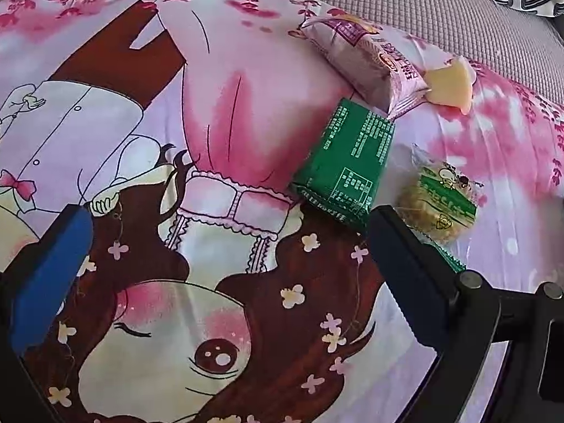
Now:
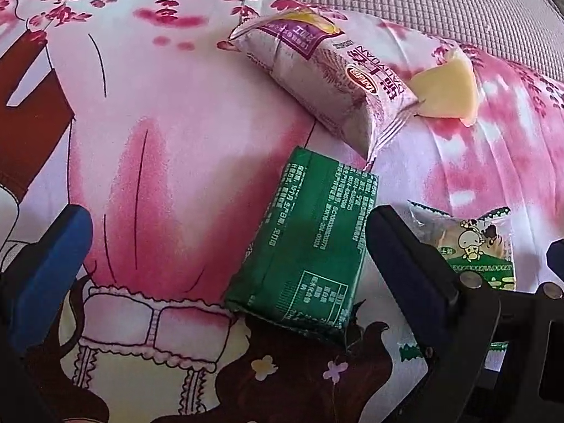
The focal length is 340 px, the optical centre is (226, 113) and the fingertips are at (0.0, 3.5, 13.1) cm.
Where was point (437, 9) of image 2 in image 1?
[456, 33]
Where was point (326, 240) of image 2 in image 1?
[359, 153]
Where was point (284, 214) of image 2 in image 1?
[333, 133]
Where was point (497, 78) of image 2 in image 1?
[496, 87]
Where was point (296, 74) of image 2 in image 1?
[344, 55]
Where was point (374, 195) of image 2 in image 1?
[392, 134]
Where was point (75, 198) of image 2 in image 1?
[187, 113]
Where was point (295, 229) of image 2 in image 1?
[340, 143]
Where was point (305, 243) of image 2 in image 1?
[346, 152]
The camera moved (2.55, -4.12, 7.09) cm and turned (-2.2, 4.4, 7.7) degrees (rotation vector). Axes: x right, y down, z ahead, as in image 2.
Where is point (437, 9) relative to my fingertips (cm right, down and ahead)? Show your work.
Match in image 1: (456, 33)
Lens distortion: too large to triangulate
Estimated depth ≈ 26.1 cm
Right of the camera ≈ 19.6 cm
Down from the camera ≈ -9.7 cm
Offset = (right, down, depth) − fingertips = (19.6, -9.7, 26.1) − (0.0, 3.5, 13.1) = (19.6, -13.2, 13.0) cm
Between the fingers? no
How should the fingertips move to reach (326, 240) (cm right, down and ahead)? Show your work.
Match in image 1: (359, 153)
Lens distortion: large, but it mostly cancels out here
Without the rotation = (359, 153) rotated by (2.2, -4.4, -7.7) degrees = (333, 123)
Shift in y = 123 − 240 = -117 px
Pixels from centre = 123 − 113 = 10 px
Depth = (focal length × move down − pixels from centre × move ahead) ÷ shift = (340 × (-4.12) − 10 × 7.09) ÷ (-117) = (-1400.8 − 70.9) ÷ (-117) = -1471.7 ÷ (-117) = 12.6 cm
Right of the camera ≈ 4.0 cm
Down from the camera ≈ 5.1 cm
Offset = (right, down, depth) − fingertips = (4.0, 5.1, 12.6) − (0.0, 3.5, 13.1) = (4.0, 1.6, -0.5) cm
Between the fingers? maybe
